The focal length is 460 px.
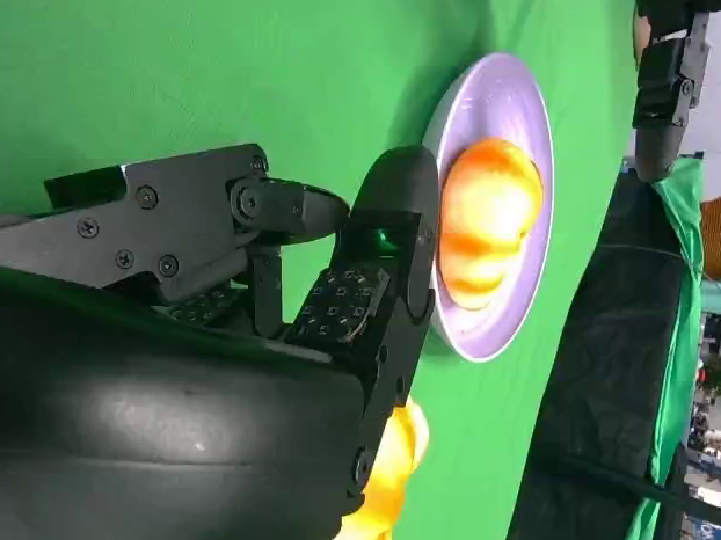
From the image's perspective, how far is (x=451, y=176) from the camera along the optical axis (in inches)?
10.23

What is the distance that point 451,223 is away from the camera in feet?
0.859

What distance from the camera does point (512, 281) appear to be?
362 mm

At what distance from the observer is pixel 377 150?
0.748 feet

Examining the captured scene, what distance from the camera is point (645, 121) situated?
0.917ft

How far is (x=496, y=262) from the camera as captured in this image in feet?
0.888

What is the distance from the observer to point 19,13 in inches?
4.57

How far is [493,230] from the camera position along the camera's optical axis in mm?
260

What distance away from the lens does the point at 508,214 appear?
25.9 centimetres

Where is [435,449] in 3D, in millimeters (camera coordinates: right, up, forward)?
(55, -131, 330)
